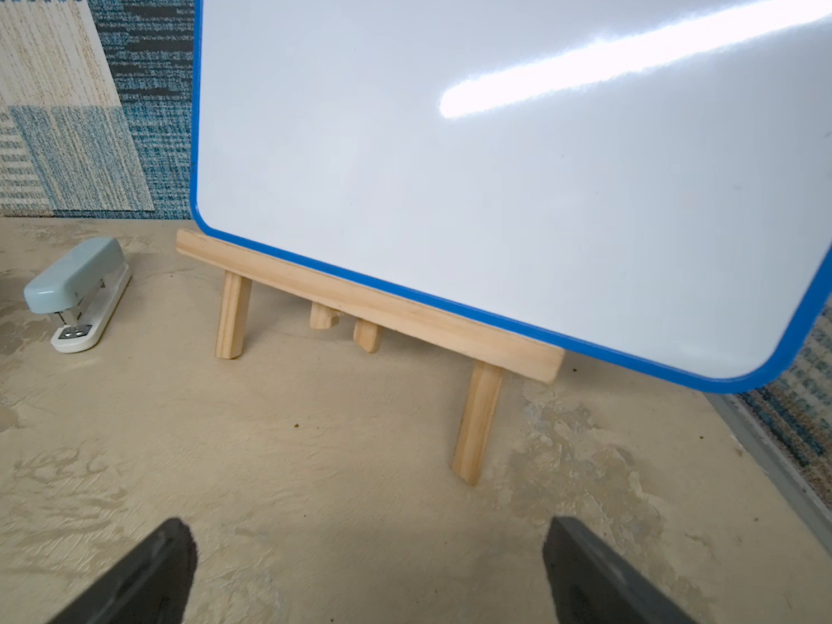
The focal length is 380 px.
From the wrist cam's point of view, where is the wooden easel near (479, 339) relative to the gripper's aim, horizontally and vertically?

Translate 4.7 cm right and 0.9 cm up.

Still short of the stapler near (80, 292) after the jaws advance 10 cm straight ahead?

Yes.

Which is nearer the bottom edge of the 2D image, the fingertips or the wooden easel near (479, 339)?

The fingertips are nearer the bottom of the 2D image than the wooden easel near (479, 339).

